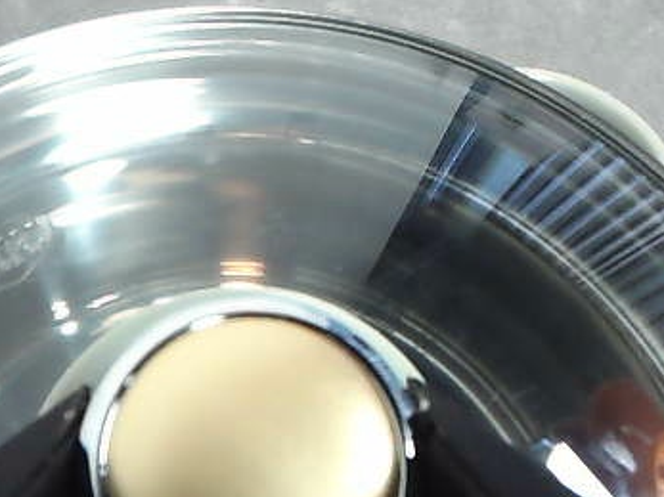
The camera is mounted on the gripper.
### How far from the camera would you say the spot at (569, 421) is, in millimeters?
200 mm

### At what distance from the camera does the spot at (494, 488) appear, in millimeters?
99 mm

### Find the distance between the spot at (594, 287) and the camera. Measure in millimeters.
200 mm

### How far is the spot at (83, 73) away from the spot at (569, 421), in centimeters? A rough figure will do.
13 cm

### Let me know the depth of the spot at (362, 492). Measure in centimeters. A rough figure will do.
11 cm

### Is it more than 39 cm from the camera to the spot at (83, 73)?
No

